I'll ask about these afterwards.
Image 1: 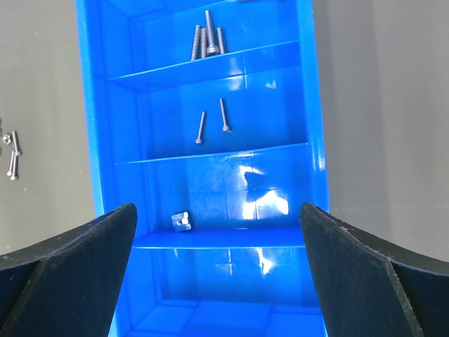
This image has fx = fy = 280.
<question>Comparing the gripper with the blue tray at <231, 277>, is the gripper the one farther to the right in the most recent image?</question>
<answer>Nope</answer>
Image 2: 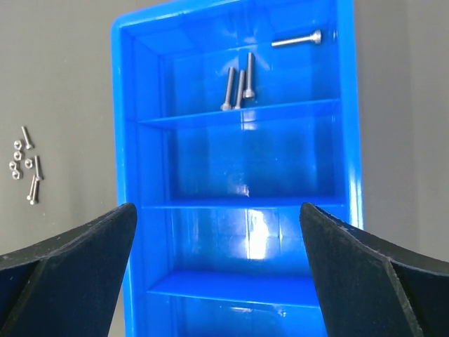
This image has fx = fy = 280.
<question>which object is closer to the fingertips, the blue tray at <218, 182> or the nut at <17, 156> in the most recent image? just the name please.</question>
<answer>blue tray</answer>
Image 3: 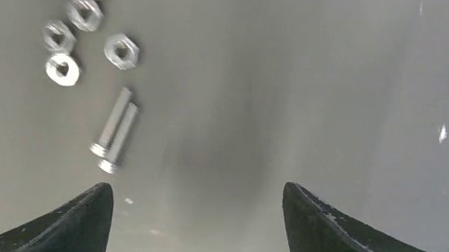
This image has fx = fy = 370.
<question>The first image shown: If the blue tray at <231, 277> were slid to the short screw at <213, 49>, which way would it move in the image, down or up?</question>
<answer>up</answer>
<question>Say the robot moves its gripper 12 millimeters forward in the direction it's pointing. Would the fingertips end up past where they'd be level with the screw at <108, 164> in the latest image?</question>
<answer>Nope</answer>
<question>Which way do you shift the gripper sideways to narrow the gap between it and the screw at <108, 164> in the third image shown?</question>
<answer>left</answer>
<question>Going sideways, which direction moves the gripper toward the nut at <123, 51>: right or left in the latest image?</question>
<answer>left</answer>
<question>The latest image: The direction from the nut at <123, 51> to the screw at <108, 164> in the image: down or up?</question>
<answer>down</answer>
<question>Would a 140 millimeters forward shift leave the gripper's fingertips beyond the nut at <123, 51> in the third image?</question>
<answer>Yep</answer>
